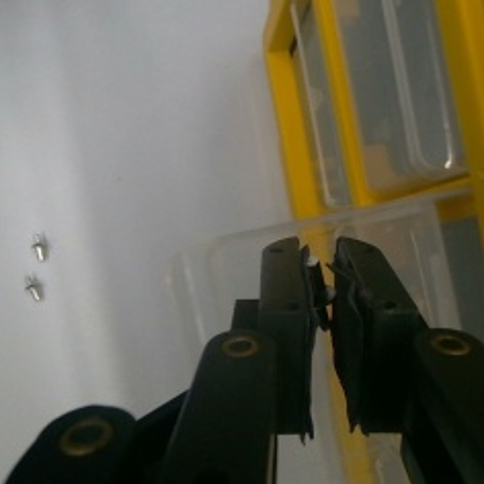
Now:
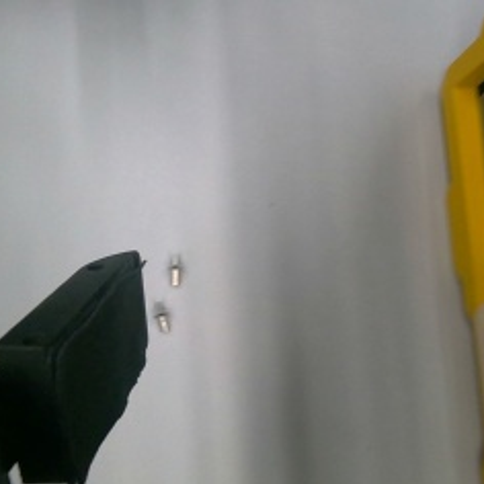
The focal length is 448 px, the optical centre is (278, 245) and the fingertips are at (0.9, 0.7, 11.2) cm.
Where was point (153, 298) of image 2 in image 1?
[22, 273]
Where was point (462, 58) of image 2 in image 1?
[265, 30]
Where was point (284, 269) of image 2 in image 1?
[136, 233]
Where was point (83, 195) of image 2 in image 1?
out of view
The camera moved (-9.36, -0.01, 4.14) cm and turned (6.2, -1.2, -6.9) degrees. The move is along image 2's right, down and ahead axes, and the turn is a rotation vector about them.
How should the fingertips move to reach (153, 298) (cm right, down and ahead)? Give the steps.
Same point in image 1: (22, 273)
Lens distortion: small
Without the rotation = (22, 273) rotated by (-6.2, 1.2, 6.9) degrees = (28, 291)
Disparity in x = 28 - 153 = -125 px
Pixels from centre = 28 - 278 = -250 px
Depth = (focal length * move right - pixels from centre * move ahead) / disparity = (448 * (-9.36) - (-250) * 4.14) / (-125) = (-4193.28 - (-1035)) / (-125) = -3158.28 / (-125) = 25.3 cm
Right of the camera = (x - centre x) * depth / focal length = (153 - 278) * 25.3 / 448 = -7.1 cm
Down from the camera = (y - centre y) * depth / focal length = (298 - 245) * 25.3 / 448 = 3.0 cm
From the fingertips = (right, down, depth) - fingertips = (-7.1, 3.0, 25.3) - (0.9, 0.7, 11.2) = (-8.0, 2.3, 14.1) cm
Between the fingers? no
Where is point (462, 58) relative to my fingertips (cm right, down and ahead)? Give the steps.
Same point in image 1: (265, 30)
Lens distortion: small
Without the rotation = (265, 30) rotated by (-6.2, 1.2, 6.9) degrees = (297, 87)
Disparity in x = 297 - 462 = -165 px
Pixels from centre = 297 - 278 = 19 px
Depth = (focal length * move right - pixels from centre * move ahead) / disparity = (448 * (-9.36) - 19 * 4.14) / (-165) = (-4193.28 - 78.66) / (-165) = -4271.94 / (-165) = 25.9 cm
Right of the camera ~ 10.8 cm
Down from the camera ~ -10.9 cm
From the fingertips = (right, down, depth) - fingertips = (10.8, -10.9, 25.9) - (0.9, 0.7, 11.2) = (9.9, -11.6, 14.7) cm
Between the fingers? no
